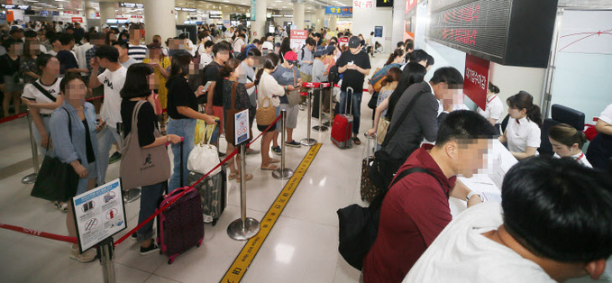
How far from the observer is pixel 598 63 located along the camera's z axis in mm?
4754

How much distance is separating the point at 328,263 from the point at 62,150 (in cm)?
251

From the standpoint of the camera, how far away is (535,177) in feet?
2.94

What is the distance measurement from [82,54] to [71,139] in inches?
251

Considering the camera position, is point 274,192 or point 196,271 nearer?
point 196,271

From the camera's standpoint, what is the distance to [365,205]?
424 cm

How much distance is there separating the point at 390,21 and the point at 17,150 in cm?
2248

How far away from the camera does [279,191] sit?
4641 mm

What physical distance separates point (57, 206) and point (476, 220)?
14.8 feet

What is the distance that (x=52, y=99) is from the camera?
377cm

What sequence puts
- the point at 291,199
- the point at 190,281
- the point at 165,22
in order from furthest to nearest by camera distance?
the point at 165,22
the point at 291,199
the point at 190,281

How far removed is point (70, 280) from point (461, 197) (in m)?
3.12

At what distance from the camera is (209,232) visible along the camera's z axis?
3.65 m

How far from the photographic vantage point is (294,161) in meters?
5.70

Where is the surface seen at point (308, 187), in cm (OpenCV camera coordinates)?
(4, 64, 478)

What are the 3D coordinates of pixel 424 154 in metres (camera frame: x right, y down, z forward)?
(0.57, 0.06, 1.68)

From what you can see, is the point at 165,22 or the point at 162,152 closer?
the point at 162,152

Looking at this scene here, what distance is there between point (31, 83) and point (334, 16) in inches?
1750

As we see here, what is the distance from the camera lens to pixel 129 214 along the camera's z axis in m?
3.93

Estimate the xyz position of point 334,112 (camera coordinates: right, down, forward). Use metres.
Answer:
(0.64, -0.65, 7.73)

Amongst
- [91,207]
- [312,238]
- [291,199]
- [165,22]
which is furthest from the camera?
[165,22]

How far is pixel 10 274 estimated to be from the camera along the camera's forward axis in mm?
2963

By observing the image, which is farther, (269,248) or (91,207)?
(269,248)
